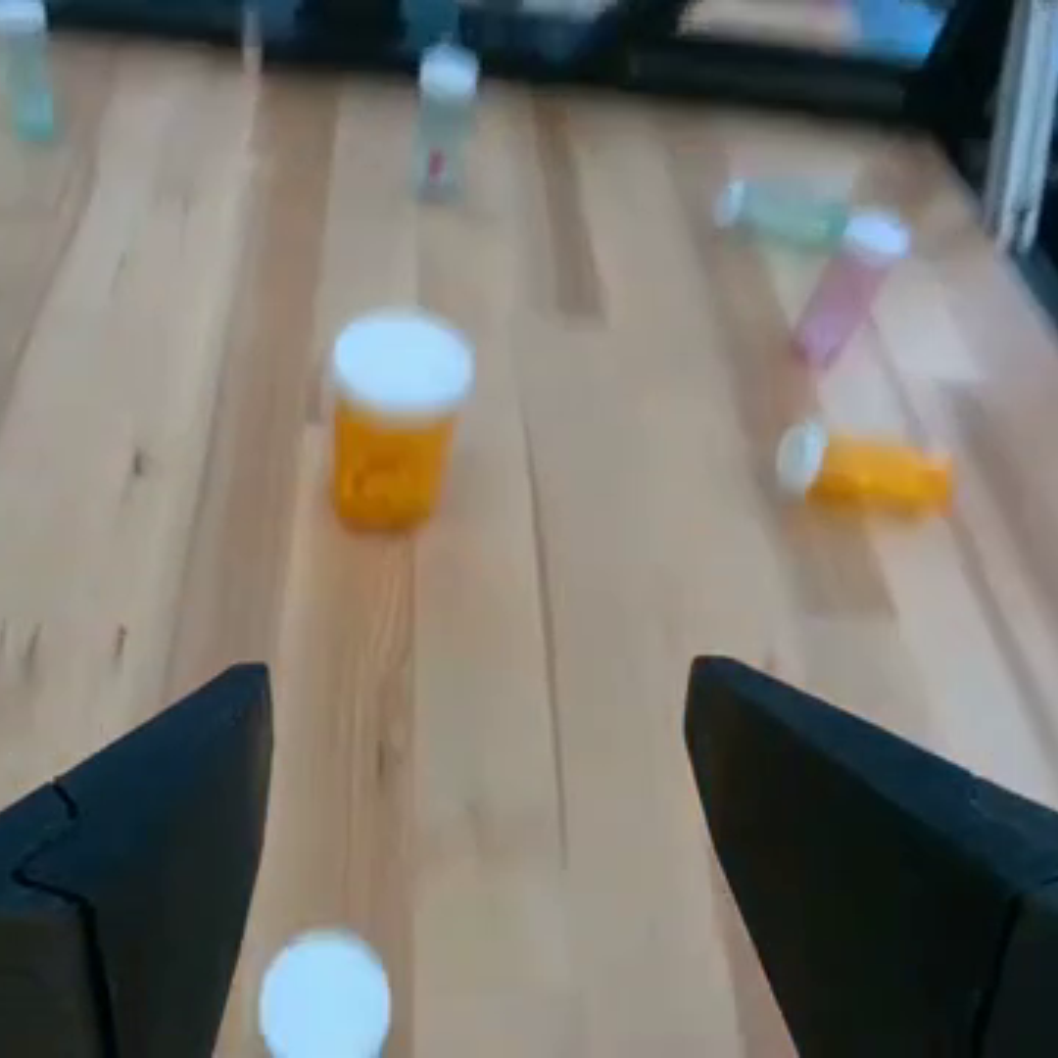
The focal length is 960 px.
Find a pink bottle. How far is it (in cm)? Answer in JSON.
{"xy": [874, 245], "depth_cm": 39.0}
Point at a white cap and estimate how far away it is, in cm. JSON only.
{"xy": [327, 980], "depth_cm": 19.0}
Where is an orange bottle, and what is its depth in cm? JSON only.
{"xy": [398, 357], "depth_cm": 30.2}
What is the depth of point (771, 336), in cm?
44.2
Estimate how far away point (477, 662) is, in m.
0.31
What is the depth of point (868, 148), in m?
0.57
